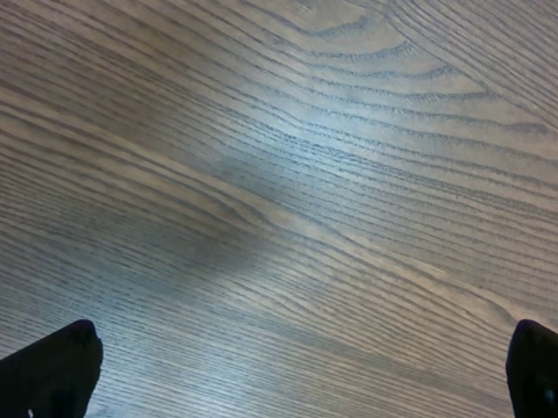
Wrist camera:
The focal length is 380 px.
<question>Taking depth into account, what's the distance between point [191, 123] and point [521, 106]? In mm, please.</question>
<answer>about 213 millimetres</answer>
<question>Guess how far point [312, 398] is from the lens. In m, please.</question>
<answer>about 0.262 metres</answer>
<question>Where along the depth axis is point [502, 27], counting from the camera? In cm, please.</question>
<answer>about 23.3 centimetres</answer>
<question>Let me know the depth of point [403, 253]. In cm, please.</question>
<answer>about 25.2 centimetres</answer>
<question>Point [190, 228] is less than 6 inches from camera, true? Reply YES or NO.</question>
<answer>NO</answer>
